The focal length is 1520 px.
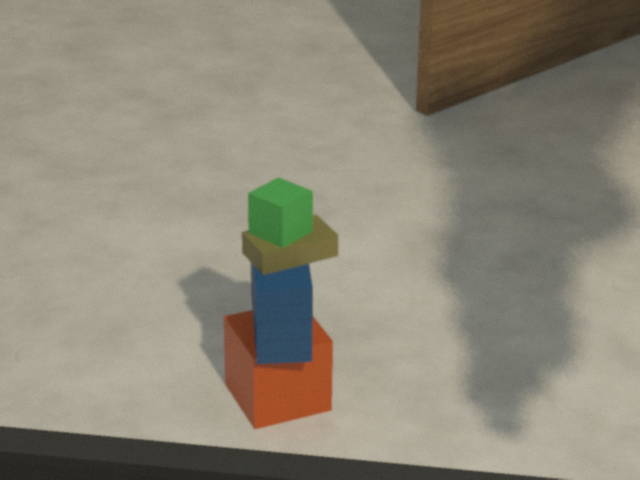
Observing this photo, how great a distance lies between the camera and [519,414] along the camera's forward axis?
0.903m

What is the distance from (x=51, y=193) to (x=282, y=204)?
0.354m

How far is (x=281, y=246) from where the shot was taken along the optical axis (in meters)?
0.847

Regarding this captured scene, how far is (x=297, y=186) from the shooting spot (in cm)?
85.6

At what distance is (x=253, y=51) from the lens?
4.545 ft

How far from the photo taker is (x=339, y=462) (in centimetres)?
50.6

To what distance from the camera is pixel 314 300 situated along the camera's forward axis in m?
1.012

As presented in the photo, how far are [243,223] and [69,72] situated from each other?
0.318 m

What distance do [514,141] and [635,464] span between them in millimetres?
420

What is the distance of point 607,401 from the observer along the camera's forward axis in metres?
0.915

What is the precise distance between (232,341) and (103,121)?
41.0 cm

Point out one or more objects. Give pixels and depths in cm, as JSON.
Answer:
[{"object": "block", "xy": [283, 315], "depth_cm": 84.4}]

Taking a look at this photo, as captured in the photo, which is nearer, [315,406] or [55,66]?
[315,406]

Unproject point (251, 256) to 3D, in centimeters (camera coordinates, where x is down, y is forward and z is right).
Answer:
(0.9, 85.7, -3.9)

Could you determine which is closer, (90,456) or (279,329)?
(90,456)

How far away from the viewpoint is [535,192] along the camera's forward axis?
115.0 centimetres

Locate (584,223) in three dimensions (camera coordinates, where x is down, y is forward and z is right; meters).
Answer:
(-0.012, 1.108, 0.192)

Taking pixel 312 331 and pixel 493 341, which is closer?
pixel 312 331
